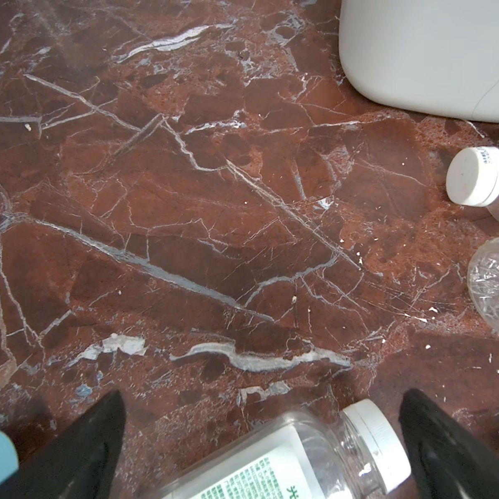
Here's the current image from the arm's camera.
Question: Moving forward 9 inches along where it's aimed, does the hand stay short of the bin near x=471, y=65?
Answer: no

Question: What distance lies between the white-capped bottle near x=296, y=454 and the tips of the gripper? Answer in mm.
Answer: 71 millimetres in a straight line.

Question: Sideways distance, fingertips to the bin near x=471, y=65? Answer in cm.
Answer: Close to 14.8 centimetres right.

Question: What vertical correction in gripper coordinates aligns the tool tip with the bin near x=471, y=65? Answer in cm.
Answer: Shift 10.7 centimetres up.

